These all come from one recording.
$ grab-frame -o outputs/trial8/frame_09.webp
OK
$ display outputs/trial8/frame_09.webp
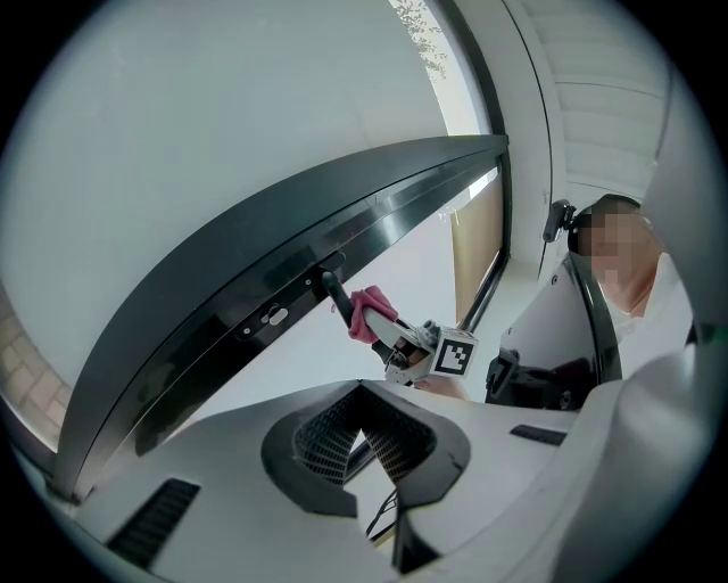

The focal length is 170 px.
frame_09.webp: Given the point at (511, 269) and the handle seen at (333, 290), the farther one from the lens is the point at (511, 269).
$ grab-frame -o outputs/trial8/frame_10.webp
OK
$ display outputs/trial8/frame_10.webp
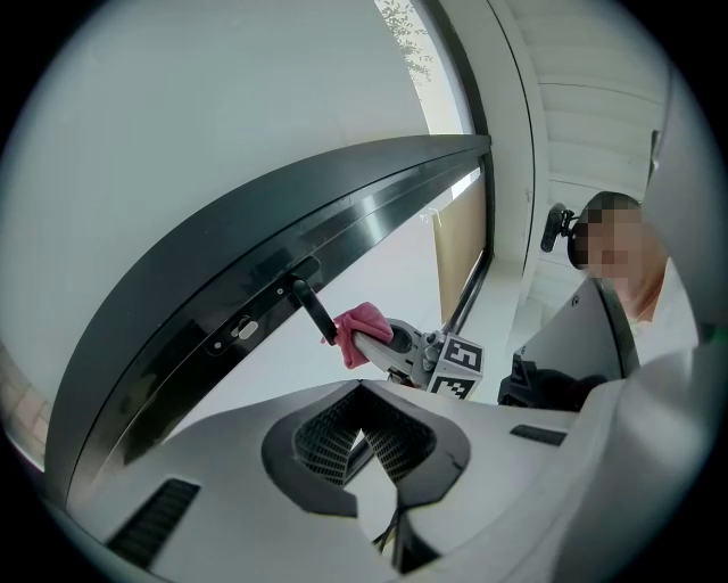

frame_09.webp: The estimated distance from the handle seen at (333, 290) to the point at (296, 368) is 7.3 in.
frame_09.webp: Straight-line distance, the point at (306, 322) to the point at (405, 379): 7.7 in.
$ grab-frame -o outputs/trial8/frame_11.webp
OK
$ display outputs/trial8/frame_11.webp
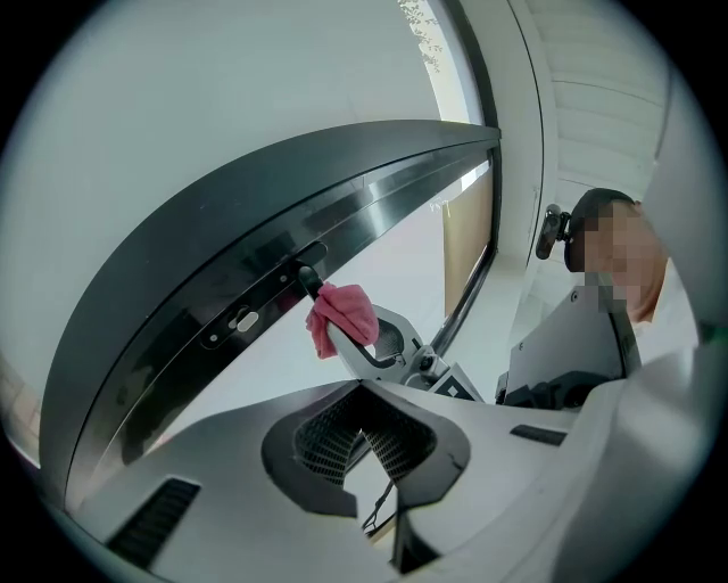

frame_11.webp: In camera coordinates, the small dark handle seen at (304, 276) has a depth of 7.7 in.
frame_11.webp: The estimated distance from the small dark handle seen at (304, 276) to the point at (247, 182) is 4.5 in.
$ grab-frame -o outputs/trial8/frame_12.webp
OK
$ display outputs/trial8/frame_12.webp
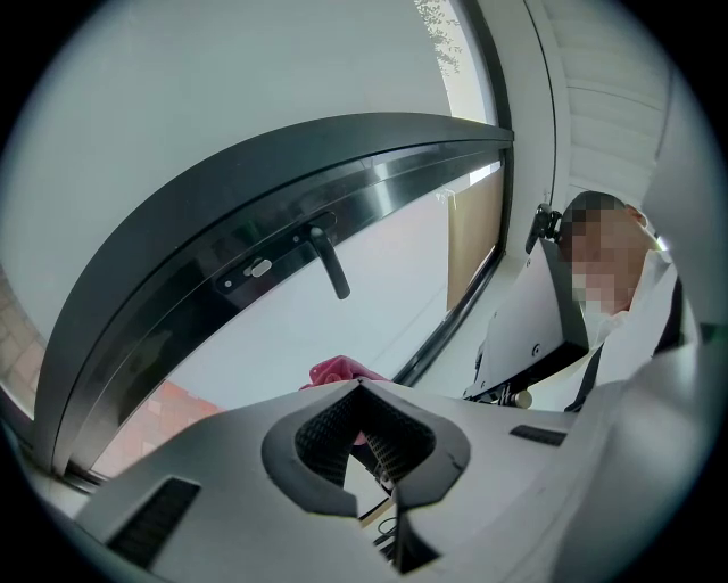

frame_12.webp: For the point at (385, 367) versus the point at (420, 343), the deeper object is the point at (420, 343).
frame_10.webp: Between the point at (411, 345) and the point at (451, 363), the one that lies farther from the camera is the point at (411, 345).
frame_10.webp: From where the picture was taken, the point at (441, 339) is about 9.7 in away.
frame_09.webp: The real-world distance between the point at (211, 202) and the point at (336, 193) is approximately 6.6 in.
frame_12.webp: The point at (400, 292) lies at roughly 19.9 in from the camera.
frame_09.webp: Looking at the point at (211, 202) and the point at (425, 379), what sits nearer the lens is the point at (211, 202).
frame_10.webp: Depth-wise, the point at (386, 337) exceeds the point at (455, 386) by 2.4 in.
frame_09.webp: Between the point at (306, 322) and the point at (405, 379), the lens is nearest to the point at (405, 379).
